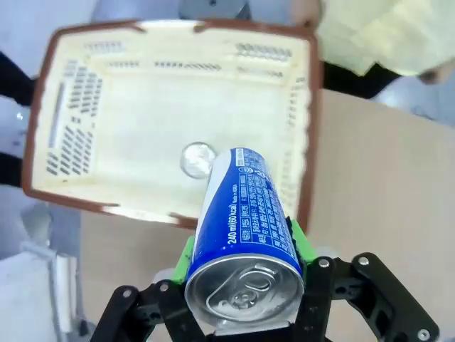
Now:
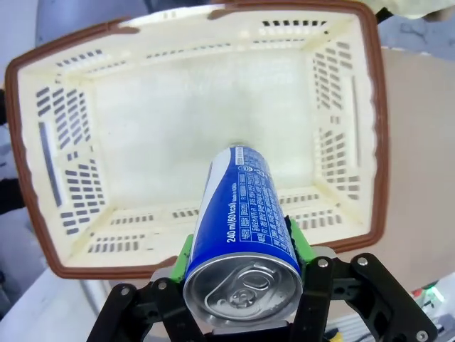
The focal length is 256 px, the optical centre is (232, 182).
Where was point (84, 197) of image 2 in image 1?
[72, 155]
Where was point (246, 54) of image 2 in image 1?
[235, 82]
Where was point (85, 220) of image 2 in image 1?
[65, 172]
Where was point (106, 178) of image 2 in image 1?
[97, 154]
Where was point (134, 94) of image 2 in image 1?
[139, 93]
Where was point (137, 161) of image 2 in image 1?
[125, 147]
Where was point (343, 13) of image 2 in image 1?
[297, 39]
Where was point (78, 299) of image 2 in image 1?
[43, 291]
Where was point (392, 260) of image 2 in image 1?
[344, 311]
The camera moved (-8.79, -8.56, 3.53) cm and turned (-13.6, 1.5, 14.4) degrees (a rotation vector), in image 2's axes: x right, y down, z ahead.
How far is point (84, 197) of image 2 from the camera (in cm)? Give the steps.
Match in image 1: (72, 155)
Lens distortion: too large to triangulate
Depth by eye ≈ 34.0 cm
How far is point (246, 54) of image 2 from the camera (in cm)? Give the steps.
Match in image 1: (235, 82)
Lens distortion: too large to triangulate
Depth by eye ≈ 37.6 cm
